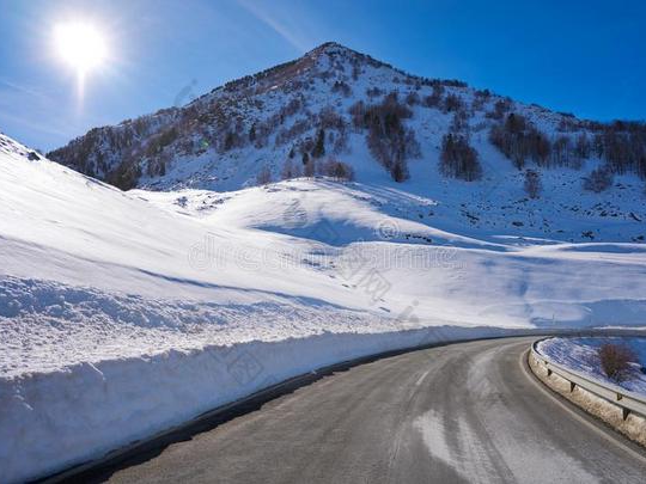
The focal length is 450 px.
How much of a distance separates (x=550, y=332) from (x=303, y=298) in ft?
74.2

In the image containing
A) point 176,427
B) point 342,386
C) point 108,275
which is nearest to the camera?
point 176,427

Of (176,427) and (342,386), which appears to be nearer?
(176,427)

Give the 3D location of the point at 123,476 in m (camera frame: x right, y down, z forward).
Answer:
(-2.29, 2.70, 5.23)

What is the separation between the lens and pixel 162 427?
722cm

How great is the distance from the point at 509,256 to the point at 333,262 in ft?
66.9

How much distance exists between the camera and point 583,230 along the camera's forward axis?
7236 cm

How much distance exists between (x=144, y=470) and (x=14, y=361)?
9.49 ft

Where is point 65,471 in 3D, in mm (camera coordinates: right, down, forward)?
(-3077, 2746, 5455)

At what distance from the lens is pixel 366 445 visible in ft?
20.2

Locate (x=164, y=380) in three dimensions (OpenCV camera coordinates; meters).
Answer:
(-2.83, 2.48, 8.11)

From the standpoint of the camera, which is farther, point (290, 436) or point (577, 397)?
point (577, 397)

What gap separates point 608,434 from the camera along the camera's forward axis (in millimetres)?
6893

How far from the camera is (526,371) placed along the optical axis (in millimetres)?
15000

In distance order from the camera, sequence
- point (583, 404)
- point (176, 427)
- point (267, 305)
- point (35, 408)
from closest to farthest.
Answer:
point (35, 408) → point (176, 427) → point (583, 404) → point (267, 305)

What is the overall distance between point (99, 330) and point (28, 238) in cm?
565

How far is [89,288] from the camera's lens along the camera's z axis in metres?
12.2

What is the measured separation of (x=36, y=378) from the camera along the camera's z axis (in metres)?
5.97

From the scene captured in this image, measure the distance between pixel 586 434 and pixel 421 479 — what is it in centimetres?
362

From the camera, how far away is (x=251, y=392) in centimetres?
1025

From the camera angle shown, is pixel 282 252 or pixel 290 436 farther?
pixel 282 252

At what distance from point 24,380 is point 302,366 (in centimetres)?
919

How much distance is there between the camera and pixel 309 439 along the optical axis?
644 centimetres
